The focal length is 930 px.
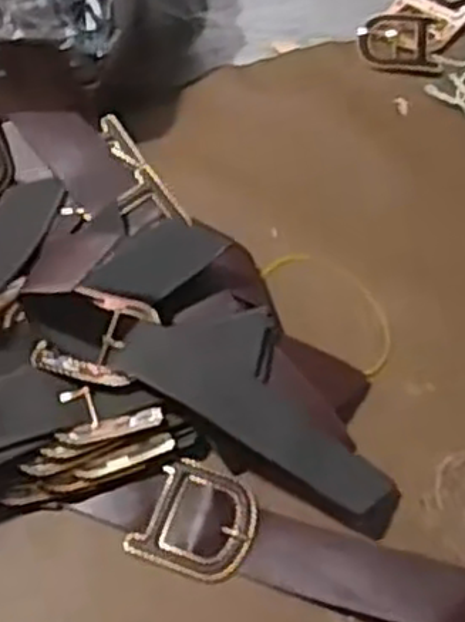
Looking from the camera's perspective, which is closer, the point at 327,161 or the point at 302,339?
the point at 302,339

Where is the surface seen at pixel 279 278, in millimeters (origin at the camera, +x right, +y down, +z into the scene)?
(24, -17, 487)

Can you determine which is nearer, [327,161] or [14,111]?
[14,111]

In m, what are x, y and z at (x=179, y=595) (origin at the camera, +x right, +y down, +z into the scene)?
(-0.022, 0.120, 0.396)

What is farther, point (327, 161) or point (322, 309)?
point (327, 161)

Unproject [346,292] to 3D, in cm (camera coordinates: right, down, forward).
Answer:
(5.8, -1.0, 48.0)

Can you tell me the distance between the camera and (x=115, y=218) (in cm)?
44.8

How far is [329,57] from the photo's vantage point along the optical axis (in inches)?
22.46

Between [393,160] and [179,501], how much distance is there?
0.234 m

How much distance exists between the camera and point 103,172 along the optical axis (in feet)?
1.515

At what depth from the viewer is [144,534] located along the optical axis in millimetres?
408

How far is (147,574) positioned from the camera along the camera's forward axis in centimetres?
40.0

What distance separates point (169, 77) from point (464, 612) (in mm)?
322

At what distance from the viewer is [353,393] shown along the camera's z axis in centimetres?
44.7

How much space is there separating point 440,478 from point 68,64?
274 mm

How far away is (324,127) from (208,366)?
0.194 metres

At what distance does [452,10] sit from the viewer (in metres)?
0.582

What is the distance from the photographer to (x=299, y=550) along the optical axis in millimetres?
409

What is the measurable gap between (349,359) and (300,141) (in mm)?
147

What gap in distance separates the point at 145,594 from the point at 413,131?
0.300m

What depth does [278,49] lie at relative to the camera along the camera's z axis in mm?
574
